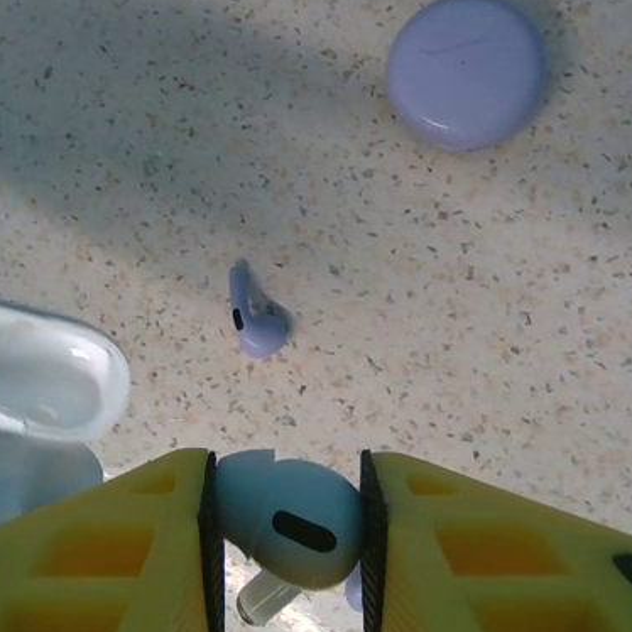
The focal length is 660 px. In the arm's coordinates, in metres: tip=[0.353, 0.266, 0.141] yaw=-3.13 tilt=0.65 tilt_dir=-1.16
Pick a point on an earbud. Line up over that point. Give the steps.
Earbud: at (264, 328)
Spot straight below the gripper: (292, 487)
Gap right in the image ≈ -0.045 m
Gap up in the image ≈ 0.023 m
Image right, in the arm's axes = (cos(yaw), sin(yaw)) = (cos(-3.13), sin(-3.13)) = (-1.000, -0.012)
Image up, in the arm's axes = (-sin(yaw), cos(yaw)) = (0.012, -1.000)
Move = gap right × image right + gap up × image up = -0.045 × (-1.000, -0.012) + 0.023 × (0.012, -1.000) = (0.045, -0.022) m
Goal = tip + move = (0.353, 0.266) + (0.045, -0.022) = (0.398, 0.244) m
Distance to move = √(0.045² + (-0.022)²) = 0.050 m
Lined up before moving (within 0.02 m)? 0.050 ≥ 0.02, so no
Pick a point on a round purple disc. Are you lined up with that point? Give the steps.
Round purple disc: at (467, 70)
Spot straight below the gripper: (292, 487)
Gap right in the image ≈ 0.025 m
Gap up in the image ≈ 0.100 m
Image right, in the arm's axes = (cos(yaw), sin(yaw)) = (cos(-3.13), sin(-3.13)) = (-1.000, -0.012)
Image up, in the arm's axes = (-sin(yaw), cos(yaw)) = (0.012, -1.000)
Move = gap right × image right + gap up × image up = 0.025 × (-1.000, -0.012) + 0.100 × (0.012, -1.000) = (-0.024, -0.100) m
Goal = tip + move = (0.353, 0.266) + (-0.024, -0.100) = (0.329, 0.166) m
Distance to move = √((-0.024)² + (-0.100)²) = 0.103 m
Lined up (within 0.02 m)? 0.103 ≥ 0.02, so no
